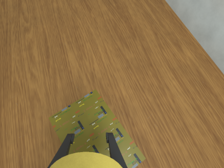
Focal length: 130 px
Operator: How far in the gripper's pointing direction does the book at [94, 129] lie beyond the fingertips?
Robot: 9.0 centimeters ahead.
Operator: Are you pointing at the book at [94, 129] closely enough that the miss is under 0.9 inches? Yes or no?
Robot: no
